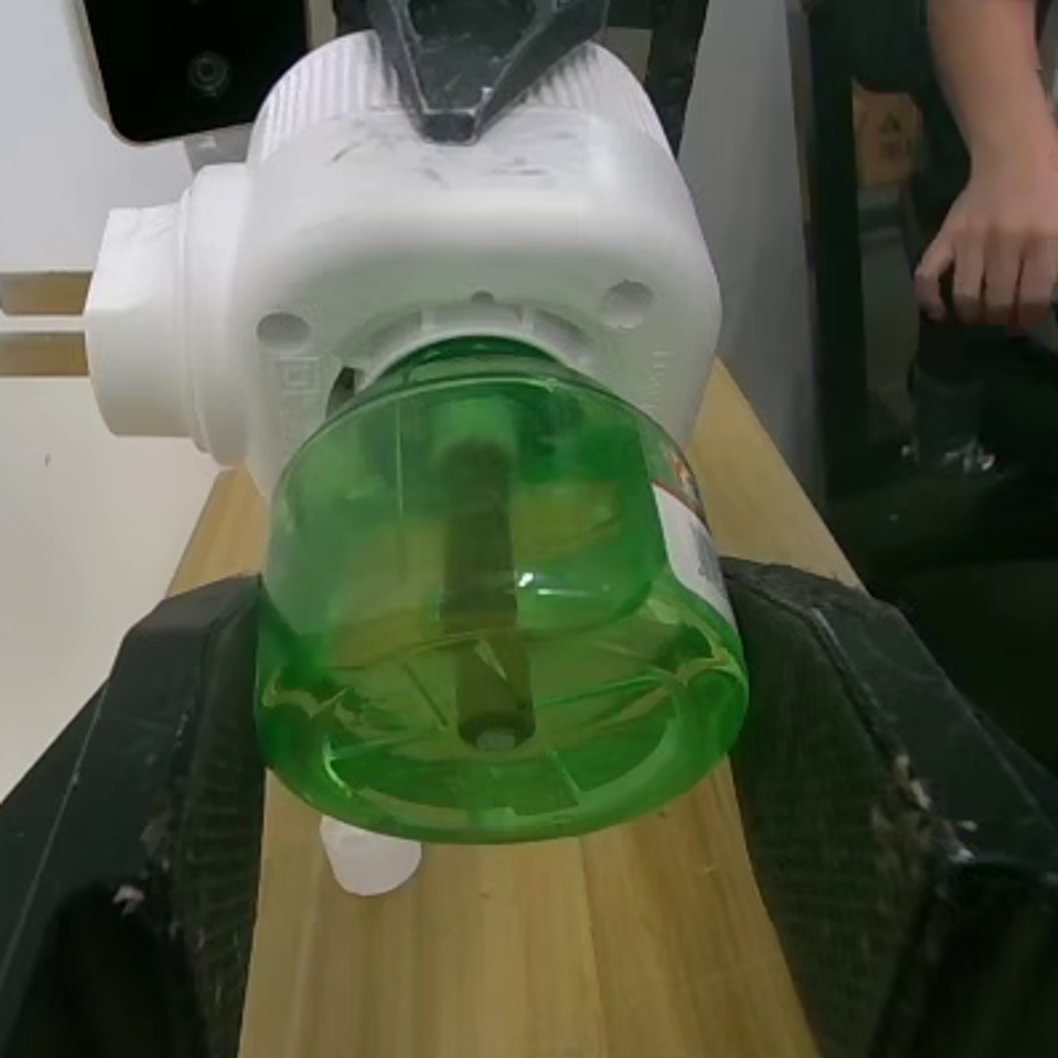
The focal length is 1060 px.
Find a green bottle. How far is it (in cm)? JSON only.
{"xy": [499, 643], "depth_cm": 8.3}
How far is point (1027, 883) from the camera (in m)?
0.06
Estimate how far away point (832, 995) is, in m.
0.07
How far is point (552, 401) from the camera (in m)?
0.09
